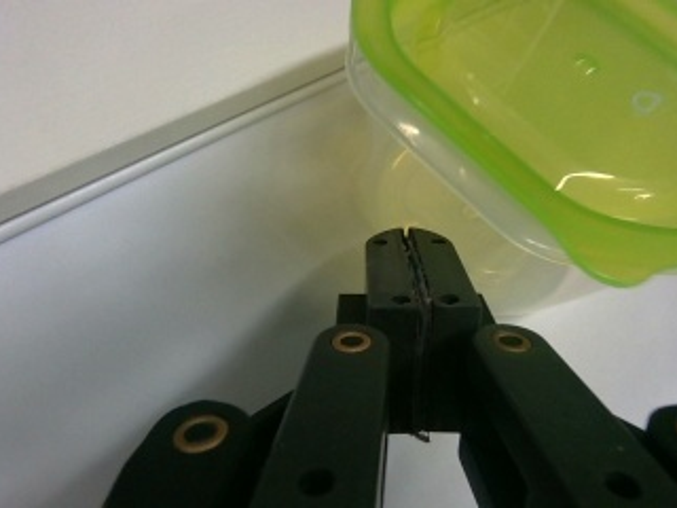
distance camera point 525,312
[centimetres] 12.6 cm
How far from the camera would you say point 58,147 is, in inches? 4.7 in
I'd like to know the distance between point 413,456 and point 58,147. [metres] 0.117 m
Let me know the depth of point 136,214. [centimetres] 12.9 cm
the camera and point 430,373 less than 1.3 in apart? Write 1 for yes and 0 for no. 0
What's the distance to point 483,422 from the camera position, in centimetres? 6.7 cm
